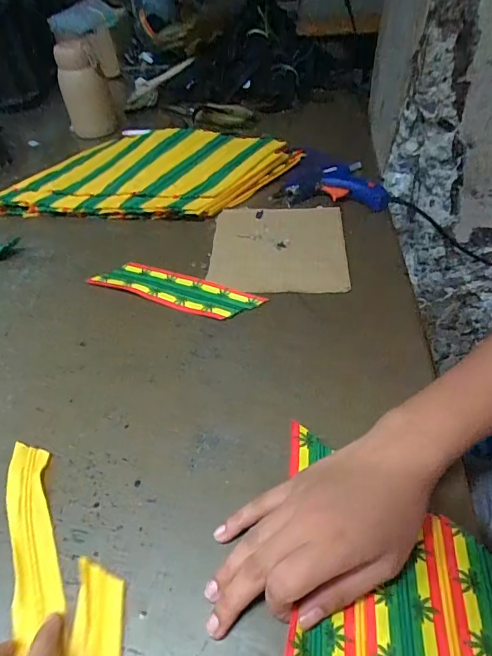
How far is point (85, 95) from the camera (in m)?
0.71
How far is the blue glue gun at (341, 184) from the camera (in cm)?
60.2
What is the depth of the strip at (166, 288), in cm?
47.5
